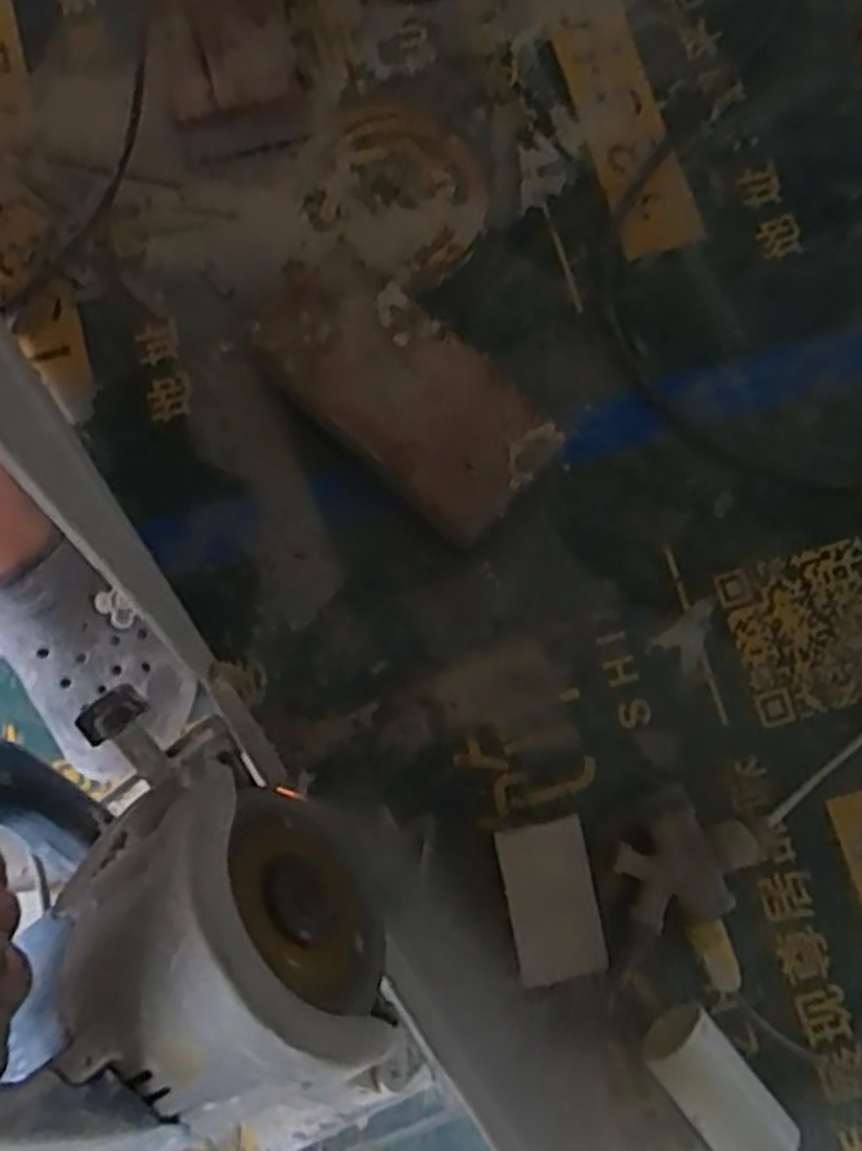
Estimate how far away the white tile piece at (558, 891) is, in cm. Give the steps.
Opposite edges: (535, 825), (567, 981)
Physical span: about 10.7 cm
Span in pixels = sqrt((567 - 535)^2 + (981 - 825)^2) = 159 px
Focal length: about 850 px
Distance = focal length * physical span / span in pixels = 850 * 10.7 / 159 = 57.2 cm
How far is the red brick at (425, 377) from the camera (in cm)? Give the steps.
Opposite edges: (282, 282), (519, 493)
Physical span: about 23.1 cm
Span in pixels = sqrt((519 - 282)^2 + (493 - 282)^2) = 317 px
Distance = focal length * physical span / span in pixels = 850 * 23.1 / 317 = 61.9 cm
